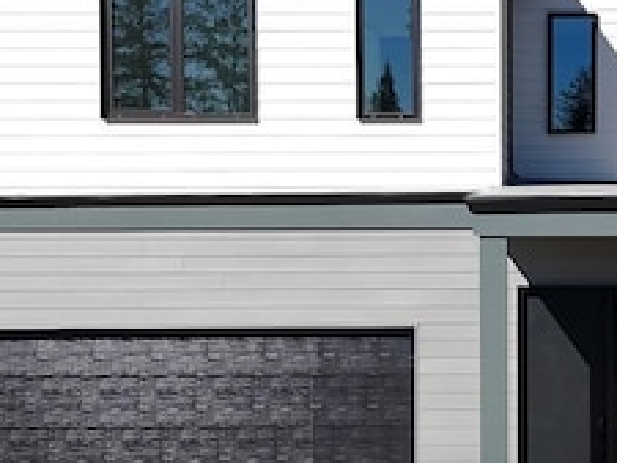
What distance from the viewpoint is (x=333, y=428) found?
980cm

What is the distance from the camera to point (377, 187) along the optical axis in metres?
9.76

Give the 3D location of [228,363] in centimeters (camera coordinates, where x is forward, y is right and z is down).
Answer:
(1001, -72, 125)

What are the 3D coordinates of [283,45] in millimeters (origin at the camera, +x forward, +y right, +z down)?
(9916, -209, -1770)

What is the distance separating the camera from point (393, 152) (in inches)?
383

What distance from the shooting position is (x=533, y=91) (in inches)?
425

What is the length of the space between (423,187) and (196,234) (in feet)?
7.06

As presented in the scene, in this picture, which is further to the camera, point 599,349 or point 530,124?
point 530,124

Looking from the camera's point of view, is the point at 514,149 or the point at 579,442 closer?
the point at 579,442

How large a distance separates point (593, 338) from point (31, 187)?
555cm

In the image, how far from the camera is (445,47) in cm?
958

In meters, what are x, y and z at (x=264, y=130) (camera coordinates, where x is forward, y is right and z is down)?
(9.98, -0.39, -0.97)

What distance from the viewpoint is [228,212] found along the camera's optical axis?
9.73 metres

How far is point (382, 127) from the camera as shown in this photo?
9.75 m

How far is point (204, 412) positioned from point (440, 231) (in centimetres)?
285

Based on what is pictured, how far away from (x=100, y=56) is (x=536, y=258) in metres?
4.58

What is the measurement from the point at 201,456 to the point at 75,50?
405cm

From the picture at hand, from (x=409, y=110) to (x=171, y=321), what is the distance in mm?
2989

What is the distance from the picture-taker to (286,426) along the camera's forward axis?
32.5 feet

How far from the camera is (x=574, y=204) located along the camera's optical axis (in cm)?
752
